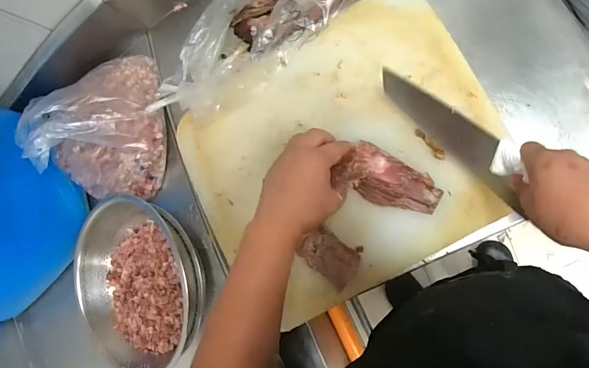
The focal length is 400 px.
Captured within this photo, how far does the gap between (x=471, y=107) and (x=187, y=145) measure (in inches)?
15.13

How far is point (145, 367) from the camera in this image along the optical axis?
0.515 m

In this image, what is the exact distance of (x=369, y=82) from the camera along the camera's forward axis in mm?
486

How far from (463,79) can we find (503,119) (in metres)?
0.073

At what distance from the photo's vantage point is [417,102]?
1.361 feet

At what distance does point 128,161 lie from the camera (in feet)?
1.937

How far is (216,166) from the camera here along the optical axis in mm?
546

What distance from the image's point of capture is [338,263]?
1.516ft

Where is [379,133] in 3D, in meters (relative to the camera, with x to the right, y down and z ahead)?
(0.099, -0.062, 0.474)

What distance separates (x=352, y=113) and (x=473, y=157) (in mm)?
157

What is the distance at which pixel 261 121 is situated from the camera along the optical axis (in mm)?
530

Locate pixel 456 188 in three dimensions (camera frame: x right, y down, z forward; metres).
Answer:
(0.183, 0.002, 0.432)

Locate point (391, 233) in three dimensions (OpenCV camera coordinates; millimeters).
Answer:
(112, 57, 453)

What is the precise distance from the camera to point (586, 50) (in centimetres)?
41.1

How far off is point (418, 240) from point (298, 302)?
0.168 metres

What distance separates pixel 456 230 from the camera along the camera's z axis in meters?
0.432
